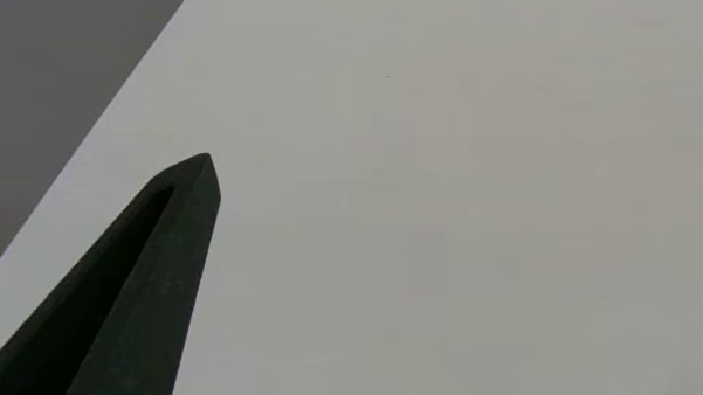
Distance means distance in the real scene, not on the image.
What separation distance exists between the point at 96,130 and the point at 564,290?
0.284 m

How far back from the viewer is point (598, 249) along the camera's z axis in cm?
37.0

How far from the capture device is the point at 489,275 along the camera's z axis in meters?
0.362

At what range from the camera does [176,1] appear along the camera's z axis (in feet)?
2.361

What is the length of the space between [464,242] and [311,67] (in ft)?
0.613

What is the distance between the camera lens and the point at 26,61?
783 mm

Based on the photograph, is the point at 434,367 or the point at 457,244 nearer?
the point at 434,367

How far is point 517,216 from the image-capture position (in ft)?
1.283

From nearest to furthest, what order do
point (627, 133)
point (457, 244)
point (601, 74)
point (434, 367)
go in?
1. point (434, 367)
2. point (457, 244)
3. point (627, 133)
4. point (601, 74)

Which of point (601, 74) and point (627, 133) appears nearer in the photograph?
point (627, 133)

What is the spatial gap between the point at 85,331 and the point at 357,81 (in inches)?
16.27

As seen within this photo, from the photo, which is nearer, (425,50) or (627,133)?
(627,133)

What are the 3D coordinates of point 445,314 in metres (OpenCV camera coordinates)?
(0.044, 0.054, 0.345)

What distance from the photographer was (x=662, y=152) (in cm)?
42.6

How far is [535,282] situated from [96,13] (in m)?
0.541

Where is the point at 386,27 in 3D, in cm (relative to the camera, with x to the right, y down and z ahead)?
(2.7, -12.1, 54.2)

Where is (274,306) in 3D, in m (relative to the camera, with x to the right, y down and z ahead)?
(-0.034, 0.050, 0.354)

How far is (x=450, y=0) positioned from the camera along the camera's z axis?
571 millimetres

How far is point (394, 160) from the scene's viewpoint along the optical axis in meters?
0.431

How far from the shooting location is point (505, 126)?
45.0cm

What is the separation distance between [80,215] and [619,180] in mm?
288

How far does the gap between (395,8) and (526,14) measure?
0.320ft

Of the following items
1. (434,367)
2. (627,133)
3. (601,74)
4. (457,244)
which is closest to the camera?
(434,367)
